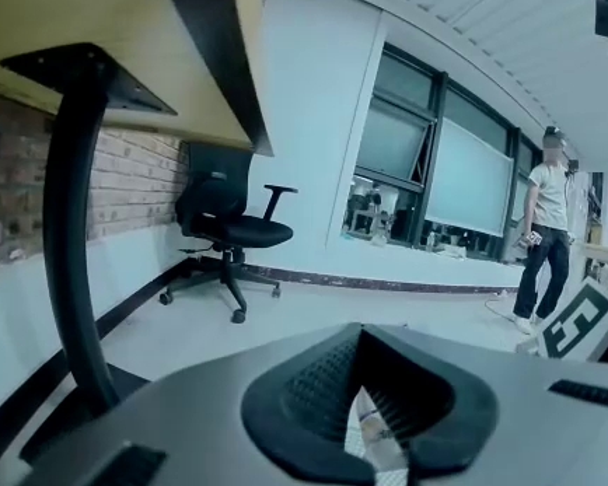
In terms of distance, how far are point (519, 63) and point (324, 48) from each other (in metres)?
2.374

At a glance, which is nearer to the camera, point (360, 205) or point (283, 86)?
point (283, 86)

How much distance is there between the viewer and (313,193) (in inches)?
62.22

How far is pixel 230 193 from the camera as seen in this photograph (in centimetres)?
132.7

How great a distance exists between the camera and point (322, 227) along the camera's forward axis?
163.6 centimetres

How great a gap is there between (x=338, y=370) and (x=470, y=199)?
291.7cm

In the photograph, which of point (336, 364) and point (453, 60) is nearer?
point (336, 364)

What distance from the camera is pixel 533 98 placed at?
144.3cm

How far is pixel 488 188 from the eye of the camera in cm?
208.6

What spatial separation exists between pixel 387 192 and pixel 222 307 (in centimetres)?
182.1

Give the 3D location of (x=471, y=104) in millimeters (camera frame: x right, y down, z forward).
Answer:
(2140, -1870, 1881)

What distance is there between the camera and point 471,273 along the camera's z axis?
6.355ft

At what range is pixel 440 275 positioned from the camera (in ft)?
6.128

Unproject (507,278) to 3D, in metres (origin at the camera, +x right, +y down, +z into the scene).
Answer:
(2.758, 0.570, 2.067)

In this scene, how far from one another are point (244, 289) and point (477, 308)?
79.41 inches

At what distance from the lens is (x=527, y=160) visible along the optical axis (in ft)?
7.040

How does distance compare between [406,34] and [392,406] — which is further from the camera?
[406,34]

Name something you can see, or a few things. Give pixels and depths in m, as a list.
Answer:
- black office chair [224, 227]: 0.915 m
